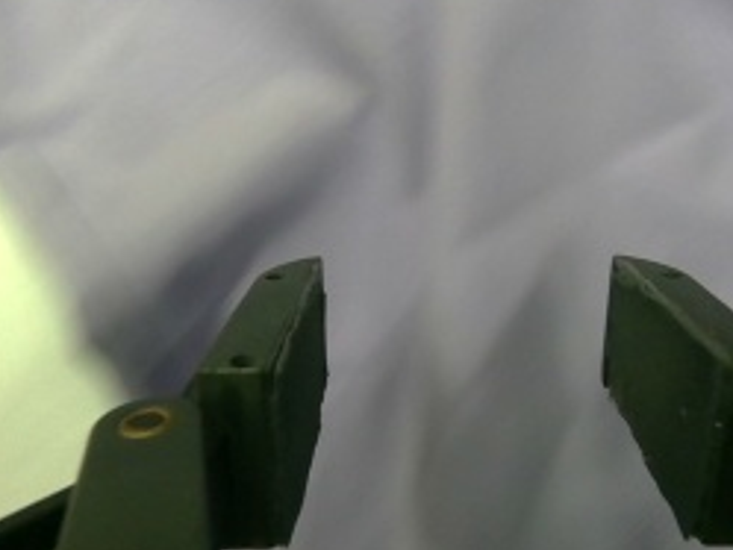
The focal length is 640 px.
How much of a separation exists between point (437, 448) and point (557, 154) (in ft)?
0.221

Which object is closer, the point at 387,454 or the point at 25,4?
the point at 387,454

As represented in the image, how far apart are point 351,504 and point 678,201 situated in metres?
0.091

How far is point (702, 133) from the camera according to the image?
133 mm

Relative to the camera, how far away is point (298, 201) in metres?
0.143

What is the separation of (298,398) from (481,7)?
11.1 cm

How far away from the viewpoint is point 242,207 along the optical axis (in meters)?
0.144

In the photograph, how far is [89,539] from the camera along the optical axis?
2.12 inches

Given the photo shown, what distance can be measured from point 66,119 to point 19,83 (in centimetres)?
1.7

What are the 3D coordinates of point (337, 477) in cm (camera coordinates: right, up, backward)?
(-0.5, -3.9, -12.6)

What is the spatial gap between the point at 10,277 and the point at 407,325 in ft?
0.295

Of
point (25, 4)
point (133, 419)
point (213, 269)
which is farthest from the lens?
point (25, 4)

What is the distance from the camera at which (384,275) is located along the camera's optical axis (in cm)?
13.5

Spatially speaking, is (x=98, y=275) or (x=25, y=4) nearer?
(x=98, y=275)

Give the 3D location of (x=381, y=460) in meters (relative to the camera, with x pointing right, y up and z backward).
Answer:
(0.003, -0.036, -0.125)

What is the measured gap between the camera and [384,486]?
4.88 inches

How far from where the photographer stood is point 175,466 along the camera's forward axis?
2.42 inches

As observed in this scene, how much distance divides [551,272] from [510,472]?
0.041 metres

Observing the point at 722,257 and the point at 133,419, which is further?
the point at 722,257

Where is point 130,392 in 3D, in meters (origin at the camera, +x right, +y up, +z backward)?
(-0.048, -0.024, -0.137)

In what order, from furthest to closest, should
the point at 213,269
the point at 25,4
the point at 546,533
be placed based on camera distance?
the point at 25,4 → the point at 213,269 → the point at 546,533

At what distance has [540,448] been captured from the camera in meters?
0.121

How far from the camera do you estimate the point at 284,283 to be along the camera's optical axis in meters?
0.091
